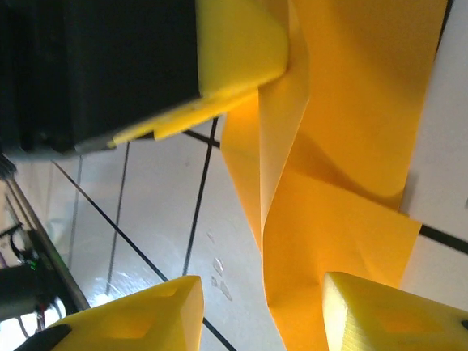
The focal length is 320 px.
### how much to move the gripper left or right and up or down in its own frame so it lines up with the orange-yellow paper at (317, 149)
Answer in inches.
0.9 to the right and 0.9 up

